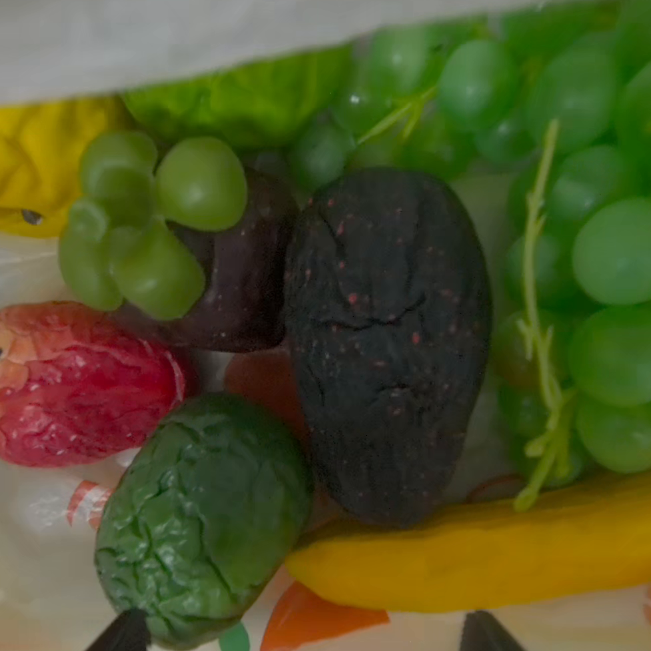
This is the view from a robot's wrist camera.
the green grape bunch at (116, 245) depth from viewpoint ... 10 centimetres
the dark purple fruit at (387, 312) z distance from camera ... 10 centimetres
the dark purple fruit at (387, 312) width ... 5 centimetres
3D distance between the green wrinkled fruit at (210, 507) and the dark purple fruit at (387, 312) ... 6 centimetres
